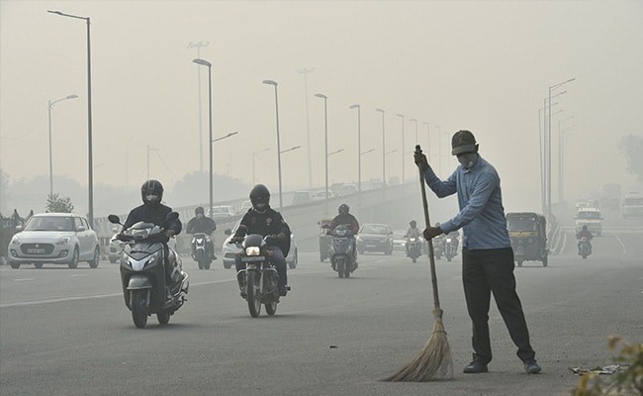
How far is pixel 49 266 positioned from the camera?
1847 inches

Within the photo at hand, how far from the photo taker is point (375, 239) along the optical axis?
74125 millimetres

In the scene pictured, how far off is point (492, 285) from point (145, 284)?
24.2 ft

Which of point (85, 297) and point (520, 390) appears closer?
point (520, 390)

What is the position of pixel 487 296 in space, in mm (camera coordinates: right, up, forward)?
(1296, -770, 11531)

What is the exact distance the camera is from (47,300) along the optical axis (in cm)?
2556

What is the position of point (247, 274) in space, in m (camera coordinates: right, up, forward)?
(-0.99, -1.03, 19.75)

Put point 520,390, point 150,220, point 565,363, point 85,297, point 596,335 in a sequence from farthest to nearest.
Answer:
point 85,297 → point 150,220 → point 596,335 → point 565,363 → point 520,390

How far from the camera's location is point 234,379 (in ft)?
38.0

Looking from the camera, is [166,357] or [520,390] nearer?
[520,390]

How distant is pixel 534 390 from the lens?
1023cm

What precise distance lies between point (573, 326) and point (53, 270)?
26499 mm

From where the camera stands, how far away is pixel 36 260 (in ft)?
142

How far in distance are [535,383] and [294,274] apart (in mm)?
29622

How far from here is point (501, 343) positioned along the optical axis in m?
14.8

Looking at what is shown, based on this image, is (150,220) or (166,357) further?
(150,220)

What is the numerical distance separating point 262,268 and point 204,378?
8.32 meters

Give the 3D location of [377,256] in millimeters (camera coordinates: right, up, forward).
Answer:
(2712, -2856, 71500)

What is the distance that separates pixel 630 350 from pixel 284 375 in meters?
7.88

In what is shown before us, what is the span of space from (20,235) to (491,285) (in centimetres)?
3340

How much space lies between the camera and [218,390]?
10.8 metres

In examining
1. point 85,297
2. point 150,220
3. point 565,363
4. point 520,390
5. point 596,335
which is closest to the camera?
point 520,390

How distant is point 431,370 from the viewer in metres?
11.2
